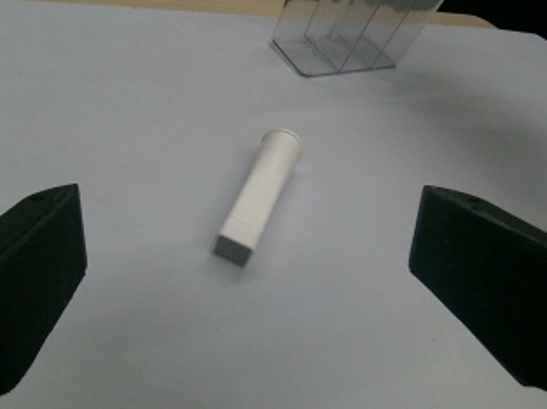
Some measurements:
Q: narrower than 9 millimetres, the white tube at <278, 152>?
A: No
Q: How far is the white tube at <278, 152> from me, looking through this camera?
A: Its depth is about 222 millimetres.
